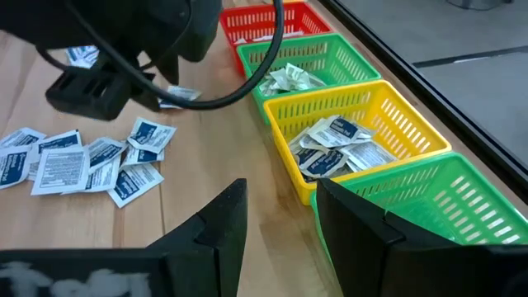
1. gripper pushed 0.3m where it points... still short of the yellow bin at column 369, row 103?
no
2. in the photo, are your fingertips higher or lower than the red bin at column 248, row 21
lower
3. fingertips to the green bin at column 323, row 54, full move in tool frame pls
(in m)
right by 0.079, up by 0.046, forward by 0.322
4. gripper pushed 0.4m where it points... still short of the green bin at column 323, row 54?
no
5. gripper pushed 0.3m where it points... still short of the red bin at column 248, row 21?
yes
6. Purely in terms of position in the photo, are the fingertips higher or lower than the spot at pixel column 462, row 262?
higher
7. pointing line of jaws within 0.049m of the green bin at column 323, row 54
no
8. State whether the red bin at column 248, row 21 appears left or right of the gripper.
left
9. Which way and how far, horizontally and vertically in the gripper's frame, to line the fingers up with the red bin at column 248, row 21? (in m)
left by 0.034, up by 0.096
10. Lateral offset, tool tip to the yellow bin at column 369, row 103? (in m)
right by 0.119
